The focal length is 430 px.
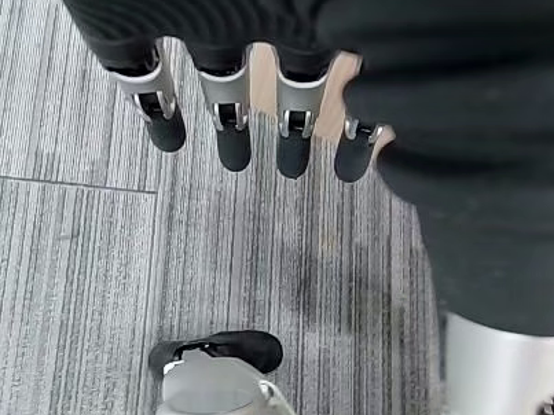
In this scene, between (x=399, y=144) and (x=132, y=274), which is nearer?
(x=399, y=144)

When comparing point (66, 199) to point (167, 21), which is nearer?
point (167, 21)

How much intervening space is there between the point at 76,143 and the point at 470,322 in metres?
0.65

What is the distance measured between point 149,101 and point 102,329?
0.49m

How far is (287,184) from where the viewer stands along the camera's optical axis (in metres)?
0.67

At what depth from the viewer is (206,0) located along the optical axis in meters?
0.07

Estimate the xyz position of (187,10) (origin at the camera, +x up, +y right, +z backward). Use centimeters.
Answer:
(3.3, -1.5, -7.8)

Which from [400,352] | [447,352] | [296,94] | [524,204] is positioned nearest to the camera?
[524,204]

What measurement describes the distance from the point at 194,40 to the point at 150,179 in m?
0.57

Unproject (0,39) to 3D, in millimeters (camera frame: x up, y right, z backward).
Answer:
(237, -395, -648)

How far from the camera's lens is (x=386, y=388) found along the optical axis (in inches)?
24.13

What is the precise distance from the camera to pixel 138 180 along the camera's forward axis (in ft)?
2.05

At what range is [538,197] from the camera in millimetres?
54

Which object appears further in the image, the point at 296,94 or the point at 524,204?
the point at 296,94

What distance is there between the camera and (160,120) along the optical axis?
169 mm

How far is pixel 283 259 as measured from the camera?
63.6 cm

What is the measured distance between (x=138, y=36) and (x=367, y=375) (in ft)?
2.01

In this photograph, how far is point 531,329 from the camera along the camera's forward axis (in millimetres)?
63

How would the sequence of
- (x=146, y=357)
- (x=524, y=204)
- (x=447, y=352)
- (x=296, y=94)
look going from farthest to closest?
(x=146, y=357) → (x=296, y=94) → (x=447, y=352) → (x=524, y=204)

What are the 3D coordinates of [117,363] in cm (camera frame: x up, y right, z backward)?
(-20.8, -21.4, -54.9)

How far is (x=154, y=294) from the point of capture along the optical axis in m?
0.58

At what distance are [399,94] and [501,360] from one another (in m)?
0.04

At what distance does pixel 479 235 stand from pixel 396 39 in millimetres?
28
